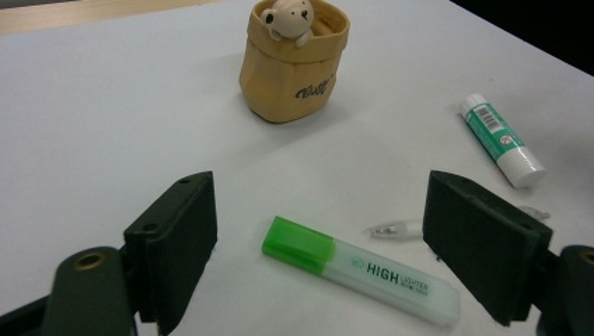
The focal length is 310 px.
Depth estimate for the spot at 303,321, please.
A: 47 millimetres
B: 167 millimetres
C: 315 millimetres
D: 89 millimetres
B: 167 millimetres

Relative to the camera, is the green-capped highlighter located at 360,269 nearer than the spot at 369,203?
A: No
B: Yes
B: Yes

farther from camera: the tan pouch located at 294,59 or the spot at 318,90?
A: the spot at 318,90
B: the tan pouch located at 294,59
A: the spot at 318,90

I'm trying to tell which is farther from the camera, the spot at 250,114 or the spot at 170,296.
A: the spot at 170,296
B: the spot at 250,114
B: the spot at 250,114

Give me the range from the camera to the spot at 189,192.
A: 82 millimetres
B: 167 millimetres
A: 82 millimetres

